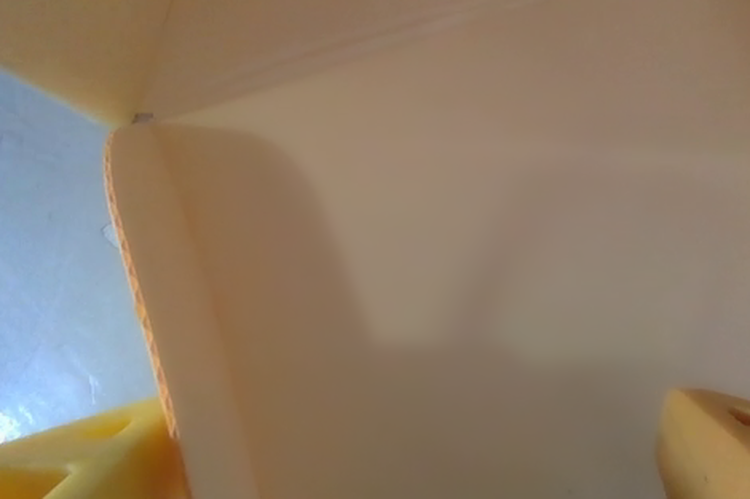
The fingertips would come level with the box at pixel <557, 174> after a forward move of 50 mm.
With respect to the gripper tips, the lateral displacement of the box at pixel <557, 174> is 27 mm right.
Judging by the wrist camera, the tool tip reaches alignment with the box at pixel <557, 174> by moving up.
